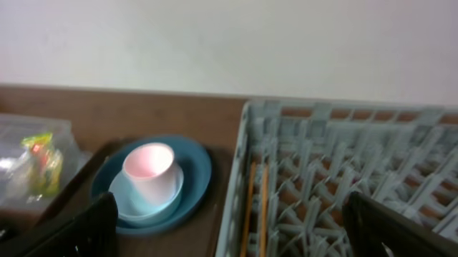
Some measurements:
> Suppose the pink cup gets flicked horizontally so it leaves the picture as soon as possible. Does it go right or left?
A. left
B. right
A. left
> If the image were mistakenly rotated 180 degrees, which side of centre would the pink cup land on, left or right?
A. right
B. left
A. right
